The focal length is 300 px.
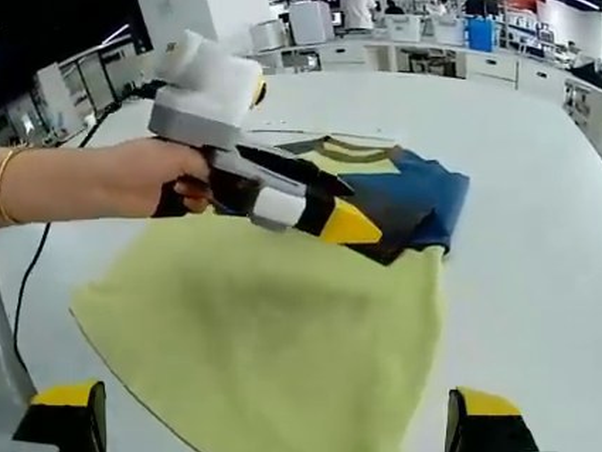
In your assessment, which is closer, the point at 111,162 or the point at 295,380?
the point at 111,162

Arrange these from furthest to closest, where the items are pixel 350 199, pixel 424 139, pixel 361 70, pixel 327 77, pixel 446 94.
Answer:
pixel 361 70 > pixel 327 77 > pixel 446 94 > pixel 424 139 > pixel 350 199

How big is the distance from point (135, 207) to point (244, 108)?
102mm

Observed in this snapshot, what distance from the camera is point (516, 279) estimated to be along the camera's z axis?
21.7cm

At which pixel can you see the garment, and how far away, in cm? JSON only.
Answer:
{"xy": [414, 191], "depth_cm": 32.8}

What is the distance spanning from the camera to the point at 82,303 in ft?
0.88

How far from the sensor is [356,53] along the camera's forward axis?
1.99 meters

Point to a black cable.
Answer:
[31,269]

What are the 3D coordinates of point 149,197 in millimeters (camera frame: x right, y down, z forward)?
(-106, -22, 191)

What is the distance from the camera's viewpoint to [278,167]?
251mm

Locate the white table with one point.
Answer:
(570, 284)

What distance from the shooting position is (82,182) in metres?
0.15

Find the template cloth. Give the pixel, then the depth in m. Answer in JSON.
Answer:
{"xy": [272, 340], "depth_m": 0.212}

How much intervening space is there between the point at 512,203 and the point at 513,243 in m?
0.08

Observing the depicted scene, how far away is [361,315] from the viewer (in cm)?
21.9

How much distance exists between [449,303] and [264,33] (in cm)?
261.2

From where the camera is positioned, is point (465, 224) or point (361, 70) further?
point (361, 70)

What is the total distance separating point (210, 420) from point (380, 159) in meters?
0.37

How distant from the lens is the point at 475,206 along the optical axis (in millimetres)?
304

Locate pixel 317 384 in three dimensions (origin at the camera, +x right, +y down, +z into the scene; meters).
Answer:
(0.013, 0.106, 0.180)

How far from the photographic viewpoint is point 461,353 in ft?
0.59
